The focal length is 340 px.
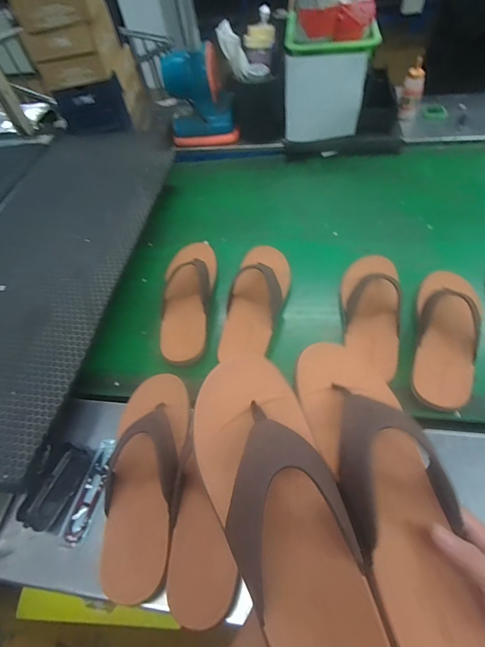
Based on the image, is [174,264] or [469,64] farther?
[469,64]

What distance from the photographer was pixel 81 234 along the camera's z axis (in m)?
0.74

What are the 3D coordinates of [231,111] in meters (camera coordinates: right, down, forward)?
(-0.031, -0.604, 0.978)

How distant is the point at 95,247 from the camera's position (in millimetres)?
712

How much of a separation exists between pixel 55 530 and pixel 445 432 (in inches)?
21.98

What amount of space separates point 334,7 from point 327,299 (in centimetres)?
60.9

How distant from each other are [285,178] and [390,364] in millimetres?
554

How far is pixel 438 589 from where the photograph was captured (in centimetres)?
27.7

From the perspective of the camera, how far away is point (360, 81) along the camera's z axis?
78.3 centimetres

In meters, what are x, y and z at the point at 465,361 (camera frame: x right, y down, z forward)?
(0.343, 0.059, 0.530)

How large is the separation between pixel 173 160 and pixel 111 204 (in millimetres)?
214

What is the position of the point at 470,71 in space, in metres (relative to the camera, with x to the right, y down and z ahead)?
(0.730, -0.806, 1.101)

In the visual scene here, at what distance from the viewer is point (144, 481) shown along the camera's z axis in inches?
18.33

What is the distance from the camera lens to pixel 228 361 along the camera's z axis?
34.2 cm

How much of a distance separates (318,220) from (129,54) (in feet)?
2.97

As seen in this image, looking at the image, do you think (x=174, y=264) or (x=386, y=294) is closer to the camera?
(x=386, y=294)

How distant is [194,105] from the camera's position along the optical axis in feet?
3.17

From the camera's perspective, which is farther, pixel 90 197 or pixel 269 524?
pixel 90 197

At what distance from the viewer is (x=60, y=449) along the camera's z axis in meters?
0.53

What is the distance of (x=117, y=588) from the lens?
1.344 ft

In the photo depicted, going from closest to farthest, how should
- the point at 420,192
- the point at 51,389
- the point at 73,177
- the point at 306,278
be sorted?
the point at 51,389 < the point at 306,278 < the point at 420,192 < the point at 73,177

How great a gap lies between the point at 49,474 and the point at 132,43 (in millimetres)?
2432

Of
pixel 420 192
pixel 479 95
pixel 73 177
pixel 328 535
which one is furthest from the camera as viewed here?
pixel 479 95
